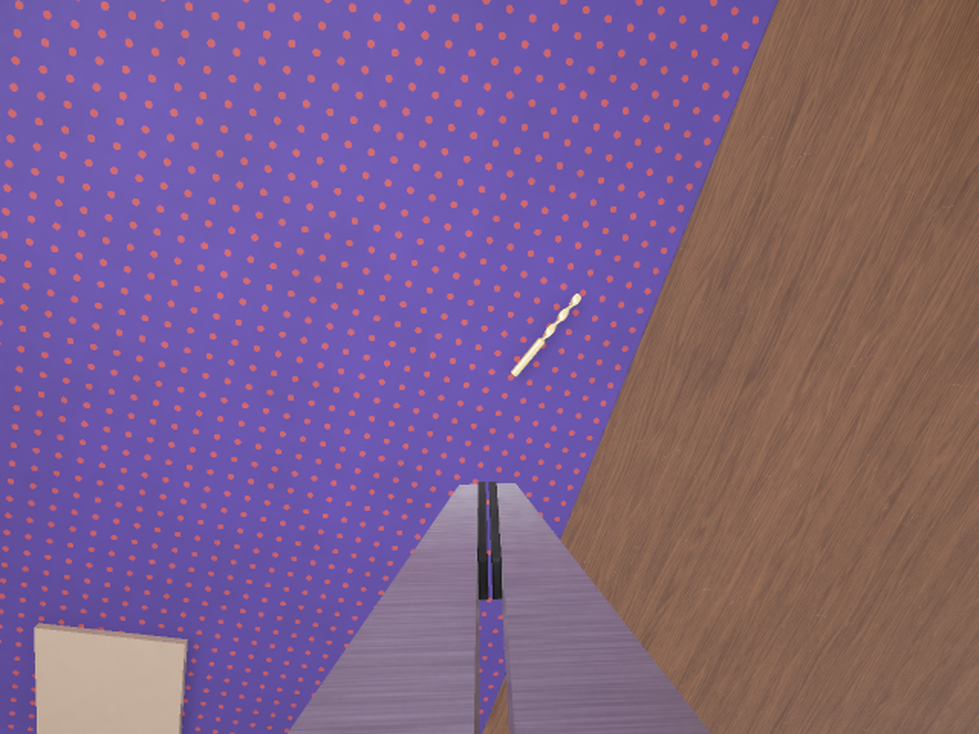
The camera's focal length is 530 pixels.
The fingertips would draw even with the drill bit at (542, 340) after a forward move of 0.212 m.
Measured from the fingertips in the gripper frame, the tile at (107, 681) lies 0.277 m to the left, 0.260 m down and 0.204 m forward.
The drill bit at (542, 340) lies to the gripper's right.
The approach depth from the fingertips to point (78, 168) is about 0.199 m.
